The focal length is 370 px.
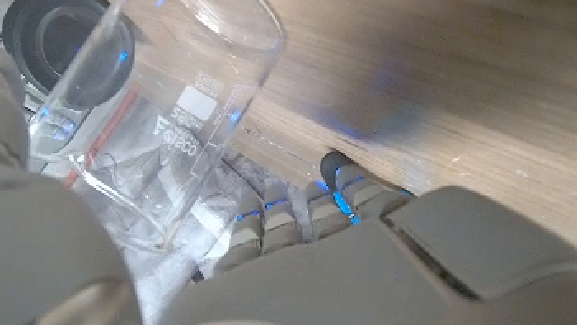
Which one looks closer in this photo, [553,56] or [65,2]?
[553,56]

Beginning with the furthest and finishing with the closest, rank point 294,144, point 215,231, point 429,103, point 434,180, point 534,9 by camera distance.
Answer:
1. point 215,231
2. point 294,144
3. point 434,180
4. point 429,103
5. point 534,9

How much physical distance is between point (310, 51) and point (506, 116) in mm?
75

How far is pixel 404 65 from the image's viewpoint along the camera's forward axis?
126 millimetres

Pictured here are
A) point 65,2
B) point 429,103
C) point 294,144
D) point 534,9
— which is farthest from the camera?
point 294,144

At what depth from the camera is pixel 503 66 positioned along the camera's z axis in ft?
0.331

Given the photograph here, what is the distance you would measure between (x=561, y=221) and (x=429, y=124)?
0.233 feet

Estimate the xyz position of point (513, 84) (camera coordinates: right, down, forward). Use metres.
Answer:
(0.061, -0.020, 0.105)

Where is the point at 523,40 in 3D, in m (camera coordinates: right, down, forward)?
(0.054, -0.026, 0.089)

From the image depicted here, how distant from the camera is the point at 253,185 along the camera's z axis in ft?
2.327

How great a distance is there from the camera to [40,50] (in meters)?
0.264

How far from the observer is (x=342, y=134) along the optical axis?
0.769ft

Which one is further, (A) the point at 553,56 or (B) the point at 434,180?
(B) the point at 434,180

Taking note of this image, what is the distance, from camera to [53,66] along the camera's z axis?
0.273 m

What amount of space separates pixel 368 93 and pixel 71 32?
0.236m

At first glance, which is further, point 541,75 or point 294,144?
point 294,144

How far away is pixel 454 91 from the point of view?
12.3 cm

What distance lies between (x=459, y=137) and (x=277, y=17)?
0.273ft

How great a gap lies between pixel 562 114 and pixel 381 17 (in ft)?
0.180

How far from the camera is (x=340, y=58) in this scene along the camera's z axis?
0.147 metres

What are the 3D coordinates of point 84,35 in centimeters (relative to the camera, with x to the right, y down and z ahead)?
(-15.8, -9.0, 27.4)

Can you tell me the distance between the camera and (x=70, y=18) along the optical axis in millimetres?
264

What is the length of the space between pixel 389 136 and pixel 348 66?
0.054 metres
